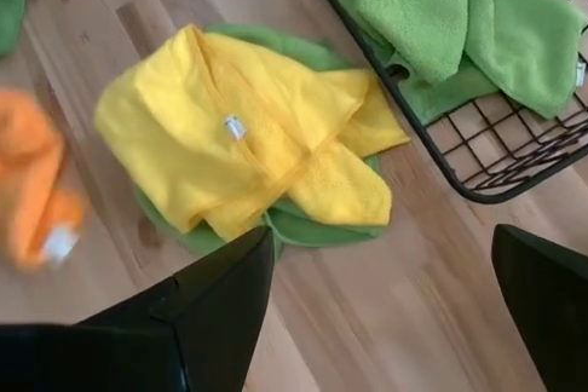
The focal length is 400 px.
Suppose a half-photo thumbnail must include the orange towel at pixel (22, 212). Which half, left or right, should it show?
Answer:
Left.
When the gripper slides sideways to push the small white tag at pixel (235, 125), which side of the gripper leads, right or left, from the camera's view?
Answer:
Left.
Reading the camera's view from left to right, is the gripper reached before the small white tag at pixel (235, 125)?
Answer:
No.
